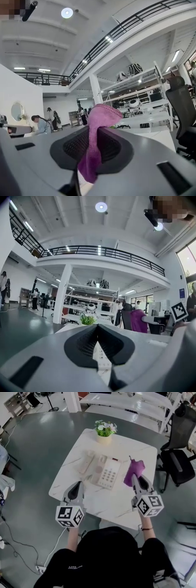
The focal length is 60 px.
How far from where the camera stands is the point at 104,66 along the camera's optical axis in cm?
214.5

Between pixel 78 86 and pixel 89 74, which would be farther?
pixel 78 86

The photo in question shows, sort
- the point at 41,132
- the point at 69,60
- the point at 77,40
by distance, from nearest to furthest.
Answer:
the point at 41,132 → the point at 77,40 → the point at 69,60

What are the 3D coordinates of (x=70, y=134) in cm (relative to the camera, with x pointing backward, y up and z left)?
(-7.2, -4.7, 3.5)

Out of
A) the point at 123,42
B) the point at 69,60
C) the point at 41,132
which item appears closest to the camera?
the point at 41,132

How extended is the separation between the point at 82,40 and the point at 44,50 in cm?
312.1

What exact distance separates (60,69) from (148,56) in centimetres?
703.6

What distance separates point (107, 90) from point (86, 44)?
320.6 cm

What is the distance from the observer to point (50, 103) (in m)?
3.819

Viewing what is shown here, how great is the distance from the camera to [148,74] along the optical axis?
1489mm

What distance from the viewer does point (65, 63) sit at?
4542 millimetres

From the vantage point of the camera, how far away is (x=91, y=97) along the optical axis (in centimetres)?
610.0

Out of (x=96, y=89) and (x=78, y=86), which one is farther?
(x=78, y=86)

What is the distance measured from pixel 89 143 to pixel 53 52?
6220 millimetres

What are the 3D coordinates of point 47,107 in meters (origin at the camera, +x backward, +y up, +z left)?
(-3.604, -0.691, 3.454)

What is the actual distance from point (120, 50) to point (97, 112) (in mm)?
2127

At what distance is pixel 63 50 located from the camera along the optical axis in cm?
389.7

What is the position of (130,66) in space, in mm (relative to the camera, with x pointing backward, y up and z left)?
(-1612, 907, -942)

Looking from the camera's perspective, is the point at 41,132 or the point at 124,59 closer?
the point at 41,132

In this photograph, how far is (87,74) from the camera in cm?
272.7

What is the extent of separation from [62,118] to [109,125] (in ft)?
16.708

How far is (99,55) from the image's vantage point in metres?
2.009

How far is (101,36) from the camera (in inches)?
105.36
